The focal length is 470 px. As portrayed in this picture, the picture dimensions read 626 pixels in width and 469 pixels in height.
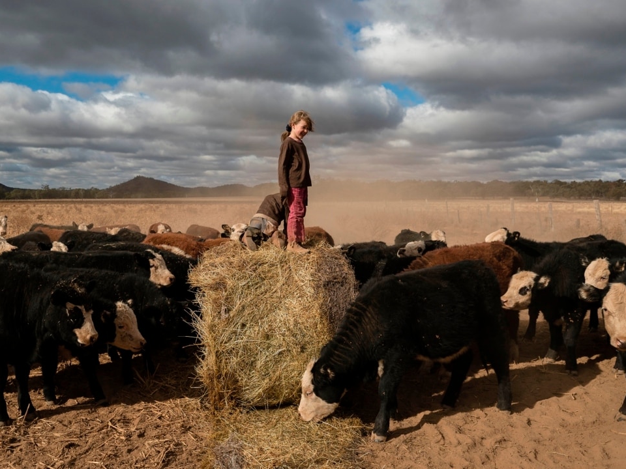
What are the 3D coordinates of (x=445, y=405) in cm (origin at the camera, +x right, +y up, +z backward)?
(173, -224, -618)

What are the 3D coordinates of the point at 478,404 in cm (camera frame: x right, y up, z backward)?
(217, -225, -627)

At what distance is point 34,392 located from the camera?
6488 mm

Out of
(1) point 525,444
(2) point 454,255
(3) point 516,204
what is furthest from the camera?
(3) point 516,204

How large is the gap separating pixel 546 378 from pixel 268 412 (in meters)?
4.29

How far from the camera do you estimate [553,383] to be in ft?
22.8

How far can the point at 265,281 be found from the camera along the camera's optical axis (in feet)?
19.5

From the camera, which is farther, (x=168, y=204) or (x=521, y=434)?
(x=168, y=204)

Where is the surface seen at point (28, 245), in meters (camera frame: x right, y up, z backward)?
(-6.86, -0.26, -10.90)

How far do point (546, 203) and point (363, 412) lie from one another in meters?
57.9

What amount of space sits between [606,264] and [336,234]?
69.8ft

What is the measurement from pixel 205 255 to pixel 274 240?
41.5 inches

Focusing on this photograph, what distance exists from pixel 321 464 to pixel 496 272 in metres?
4.73

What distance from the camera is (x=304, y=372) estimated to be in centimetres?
543

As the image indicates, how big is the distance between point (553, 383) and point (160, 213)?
4195 centimetres

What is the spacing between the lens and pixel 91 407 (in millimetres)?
5986

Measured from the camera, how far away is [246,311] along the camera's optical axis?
574 centimetres

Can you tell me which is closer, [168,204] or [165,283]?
[165,283]

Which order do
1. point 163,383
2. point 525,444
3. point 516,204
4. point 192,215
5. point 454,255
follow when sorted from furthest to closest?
1. point 516,204
2. point 192,215
3. point 454,255
4. point 163,383
5. point 525,444

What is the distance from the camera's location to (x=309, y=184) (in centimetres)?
711

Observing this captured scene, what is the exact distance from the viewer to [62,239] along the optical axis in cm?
1295

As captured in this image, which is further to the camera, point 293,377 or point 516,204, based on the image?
point 516,204

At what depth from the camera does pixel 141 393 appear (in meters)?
6.45
